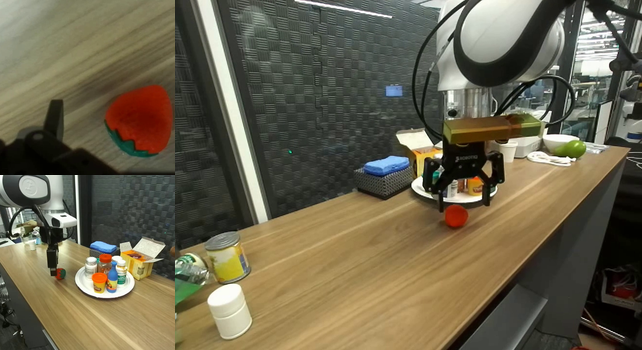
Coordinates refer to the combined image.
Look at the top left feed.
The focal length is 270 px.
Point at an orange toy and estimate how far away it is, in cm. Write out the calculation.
Location: (143, 119)
Edge pixels: (130, 91), (152, 156)
Span in the image = sqrt((152 - 130)**2 + (156 - 91)**2) = 69 px
Physical span ~ 4.4 cm
Depth = focal length * physical span / span in the image = 270 * 4.4 / 69 = 17.2 cm
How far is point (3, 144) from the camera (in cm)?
10.9
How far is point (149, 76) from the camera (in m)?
0.202
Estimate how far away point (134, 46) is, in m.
0.196
